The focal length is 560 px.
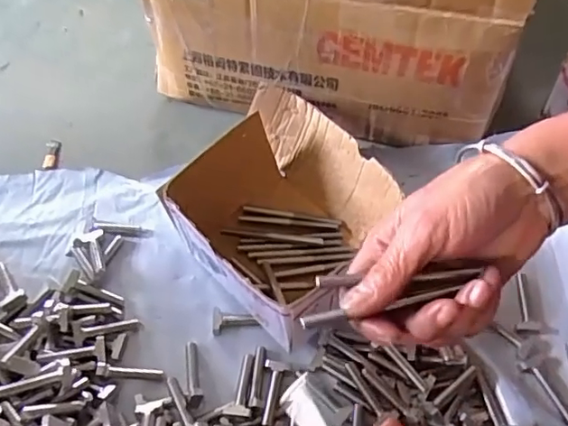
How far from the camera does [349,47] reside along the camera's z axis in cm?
48.0

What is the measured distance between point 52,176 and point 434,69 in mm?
384

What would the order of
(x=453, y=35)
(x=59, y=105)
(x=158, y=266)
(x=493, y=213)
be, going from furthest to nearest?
(x=59, y=105), (x=158, y=266), (x=453, y=35), (x=493, y=213)

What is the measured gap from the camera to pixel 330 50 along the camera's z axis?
0.49 meters

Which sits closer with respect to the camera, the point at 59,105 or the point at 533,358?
the point at 533,358

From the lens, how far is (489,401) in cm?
42.7

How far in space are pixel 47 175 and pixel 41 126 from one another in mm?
77

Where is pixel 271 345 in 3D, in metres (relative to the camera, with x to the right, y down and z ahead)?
(-0.011, 0.111, 0.466)

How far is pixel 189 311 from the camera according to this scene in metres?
0.48

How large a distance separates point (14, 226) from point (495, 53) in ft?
1.52

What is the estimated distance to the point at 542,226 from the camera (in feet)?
0.96

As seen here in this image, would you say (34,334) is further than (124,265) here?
No

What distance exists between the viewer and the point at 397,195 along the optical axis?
1.497 feet

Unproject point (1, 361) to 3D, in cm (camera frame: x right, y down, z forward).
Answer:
(-21.5, 11.3, 42.1)

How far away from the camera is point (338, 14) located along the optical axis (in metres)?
0.46

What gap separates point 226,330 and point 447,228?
0.26m

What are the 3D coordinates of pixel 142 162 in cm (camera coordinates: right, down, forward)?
(-14.6, -5.3, 57.2)

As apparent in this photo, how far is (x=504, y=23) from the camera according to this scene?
1.382ft

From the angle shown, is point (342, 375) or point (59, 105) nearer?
point (342, 375)

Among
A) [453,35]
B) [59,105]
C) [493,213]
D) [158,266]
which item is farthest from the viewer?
[59,105]

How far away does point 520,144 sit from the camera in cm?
29.1

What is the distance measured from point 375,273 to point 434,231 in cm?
3.6

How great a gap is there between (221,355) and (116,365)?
0.09m
